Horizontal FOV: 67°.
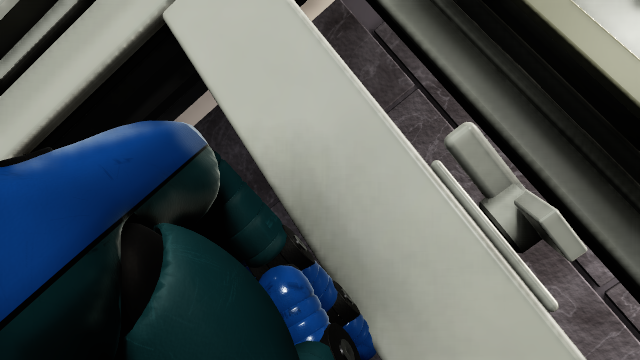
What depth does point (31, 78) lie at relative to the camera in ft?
0.820

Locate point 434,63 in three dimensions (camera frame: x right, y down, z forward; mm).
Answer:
(50, -51, 211)

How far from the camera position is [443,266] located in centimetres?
15.8

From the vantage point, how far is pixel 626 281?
17.5 centimetres

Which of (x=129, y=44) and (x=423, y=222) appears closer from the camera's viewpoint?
(x=423, y=222)

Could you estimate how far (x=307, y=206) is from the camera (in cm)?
17.9

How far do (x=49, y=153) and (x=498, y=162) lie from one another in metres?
0.129

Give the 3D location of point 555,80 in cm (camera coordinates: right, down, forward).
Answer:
(9.1, -3.9, 18.9)

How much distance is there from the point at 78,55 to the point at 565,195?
0.749 ft

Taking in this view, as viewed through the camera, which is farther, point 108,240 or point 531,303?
point 531,303

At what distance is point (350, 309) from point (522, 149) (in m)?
0.093

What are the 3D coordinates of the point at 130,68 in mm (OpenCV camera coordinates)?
(-93, -55, 240)

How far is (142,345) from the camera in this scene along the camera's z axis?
3.08 inches

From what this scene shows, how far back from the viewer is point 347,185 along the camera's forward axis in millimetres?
175

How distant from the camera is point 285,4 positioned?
0.657 feet

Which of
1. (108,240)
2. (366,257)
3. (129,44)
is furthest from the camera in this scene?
(129,44)

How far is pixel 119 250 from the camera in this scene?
7.8cm

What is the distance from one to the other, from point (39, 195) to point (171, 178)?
0.114ft

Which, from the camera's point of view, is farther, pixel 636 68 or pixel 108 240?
pixel 636 68

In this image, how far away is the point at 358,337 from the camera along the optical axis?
0.522 feet

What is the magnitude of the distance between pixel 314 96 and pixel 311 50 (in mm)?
19

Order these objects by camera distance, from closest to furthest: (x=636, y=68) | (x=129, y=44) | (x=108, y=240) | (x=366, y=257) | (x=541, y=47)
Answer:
(x=108, y=240)
(x=636, y=68)
(x=366, y=257)
(x=541, y=47)
(x=129, y=44)
